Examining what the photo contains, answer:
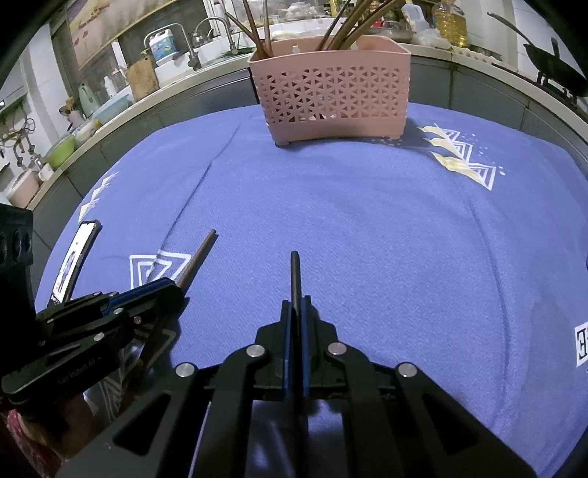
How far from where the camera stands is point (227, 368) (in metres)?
0.068

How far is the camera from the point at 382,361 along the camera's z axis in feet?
0.339

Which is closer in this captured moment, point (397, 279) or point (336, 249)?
point (397, 279)

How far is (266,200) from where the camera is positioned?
18.7 centimetres

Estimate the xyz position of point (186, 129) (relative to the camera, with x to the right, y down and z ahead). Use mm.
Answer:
(-226, -250, 376)

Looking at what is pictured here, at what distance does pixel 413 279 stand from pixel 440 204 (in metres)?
0.076

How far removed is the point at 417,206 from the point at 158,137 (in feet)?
1.785

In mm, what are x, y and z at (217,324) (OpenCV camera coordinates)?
(-50, 47, 133)

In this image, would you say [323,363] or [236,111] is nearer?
[323,363]

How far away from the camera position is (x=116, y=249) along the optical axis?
0.198m

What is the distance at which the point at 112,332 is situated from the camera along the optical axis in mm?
84

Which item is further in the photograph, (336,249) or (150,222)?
(150,222)

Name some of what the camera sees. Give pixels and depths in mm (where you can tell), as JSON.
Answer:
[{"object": "pink lattice basket", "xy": [333, 92], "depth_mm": 183}, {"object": "blue cloth", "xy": [368, 221], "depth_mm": 156}, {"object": "black chopstick", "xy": [295, 270], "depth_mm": 141}, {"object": "phone", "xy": [75, 257]}]

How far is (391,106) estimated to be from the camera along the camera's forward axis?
0.605 ft

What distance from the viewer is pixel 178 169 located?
261mm

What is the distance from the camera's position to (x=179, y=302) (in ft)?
0.465

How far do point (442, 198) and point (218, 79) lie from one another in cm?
76.4

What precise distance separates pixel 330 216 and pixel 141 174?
1.067ft
